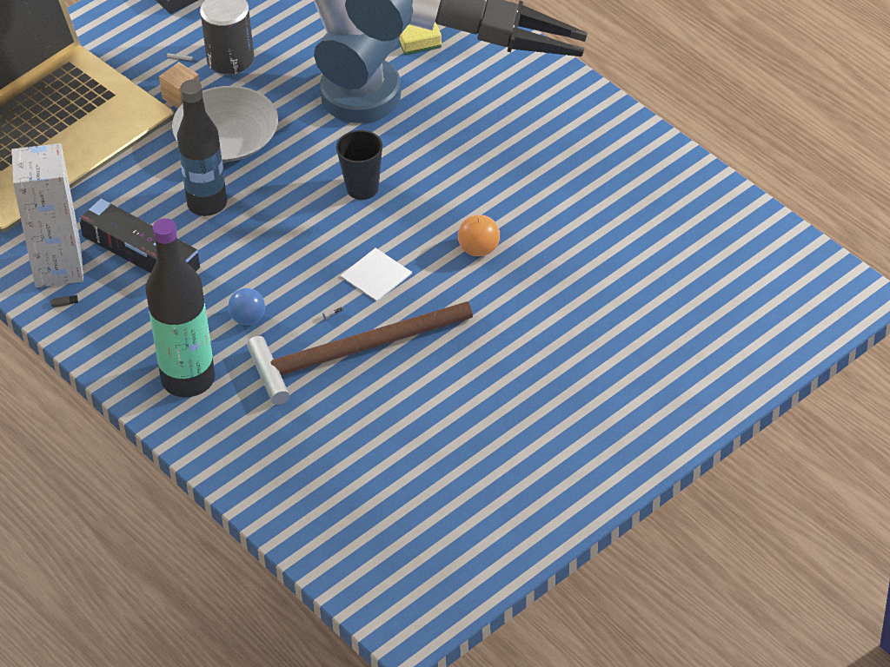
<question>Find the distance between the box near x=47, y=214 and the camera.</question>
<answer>about 3.77m</answer>
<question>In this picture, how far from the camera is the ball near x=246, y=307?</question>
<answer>about 3.77m</answer>
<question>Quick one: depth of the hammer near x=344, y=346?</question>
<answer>about 3.75m</answer>
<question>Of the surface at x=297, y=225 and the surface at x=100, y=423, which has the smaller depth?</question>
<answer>the surface at x=297, y=225</answer>
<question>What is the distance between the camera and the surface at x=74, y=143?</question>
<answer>about 4.05m</answer>
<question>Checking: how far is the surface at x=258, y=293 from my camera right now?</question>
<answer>about 3.79m</answer>
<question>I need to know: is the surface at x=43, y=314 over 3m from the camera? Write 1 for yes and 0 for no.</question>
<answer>1</answer>
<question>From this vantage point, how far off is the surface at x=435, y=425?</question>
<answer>about 3.68m</answer>
